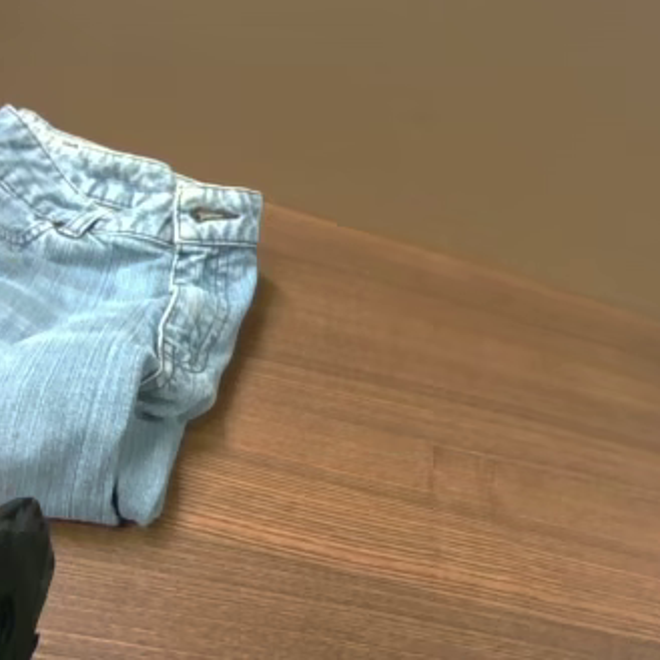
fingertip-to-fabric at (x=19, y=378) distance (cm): 21
